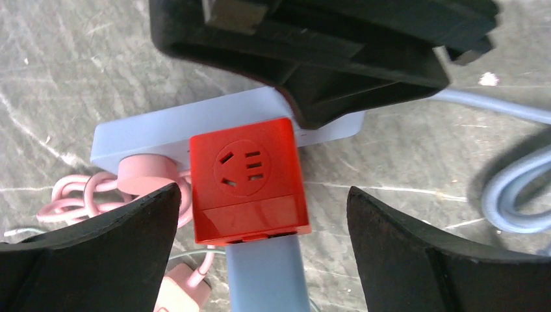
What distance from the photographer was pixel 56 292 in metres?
0.066

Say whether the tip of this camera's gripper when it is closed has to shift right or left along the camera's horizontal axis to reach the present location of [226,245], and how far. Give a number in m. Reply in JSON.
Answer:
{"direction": "left", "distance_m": 0.019}

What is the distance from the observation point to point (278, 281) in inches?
5.54

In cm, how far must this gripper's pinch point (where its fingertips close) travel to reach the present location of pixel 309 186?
8.1

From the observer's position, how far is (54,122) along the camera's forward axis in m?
0.277

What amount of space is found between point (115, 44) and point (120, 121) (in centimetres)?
11.3

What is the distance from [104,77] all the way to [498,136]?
0.316 m

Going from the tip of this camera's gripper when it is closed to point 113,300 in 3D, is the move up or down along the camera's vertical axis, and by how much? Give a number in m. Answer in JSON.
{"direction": "down", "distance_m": 0.028}

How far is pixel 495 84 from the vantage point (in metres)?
0.179

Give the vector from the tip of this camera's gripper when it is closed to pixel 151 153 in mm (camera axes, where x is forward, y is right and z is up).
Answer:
(20, -69, 20)

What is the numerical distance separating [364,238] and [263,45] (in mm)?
90

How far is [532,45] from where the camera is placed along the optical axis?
0.558ft

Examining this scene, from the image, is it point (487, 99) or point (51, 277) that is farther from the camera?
point (487, 99)

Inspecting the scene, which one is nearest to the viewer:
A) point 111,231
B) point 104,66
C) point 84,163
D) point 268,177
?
point 111,231

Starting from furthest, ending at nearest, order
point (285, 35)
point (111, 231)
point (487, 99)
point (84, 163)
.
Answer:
point (84, 163), point (487, 99), point (111, 231), point (285, 35)

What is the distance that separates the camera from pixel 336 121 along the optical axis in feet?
0.605

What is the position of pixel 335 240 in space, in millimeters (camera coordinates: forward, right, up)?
(226, 49, -67)

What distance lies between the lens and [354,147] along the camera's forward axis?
8.21 inches

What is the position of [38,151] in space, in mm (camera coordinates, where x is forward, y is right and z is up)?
(290, -247, 6)

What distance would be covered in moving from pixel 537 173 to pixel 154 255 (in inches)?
9.06

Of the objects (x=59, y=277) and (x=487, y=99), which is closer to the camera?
(x=59, y=277)

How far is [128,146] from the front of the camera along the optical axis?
0.166 meters

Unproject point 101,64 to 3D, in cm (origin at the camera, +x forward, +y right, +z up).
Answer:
(25.1, -15.6, 8.4)

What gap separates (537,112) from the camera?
175mm

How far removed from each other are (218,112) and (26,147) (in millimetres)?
260

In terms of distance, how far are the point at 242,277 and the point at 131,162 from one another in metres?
0.093

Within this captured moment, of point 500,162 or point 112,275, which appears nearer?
point 112,275
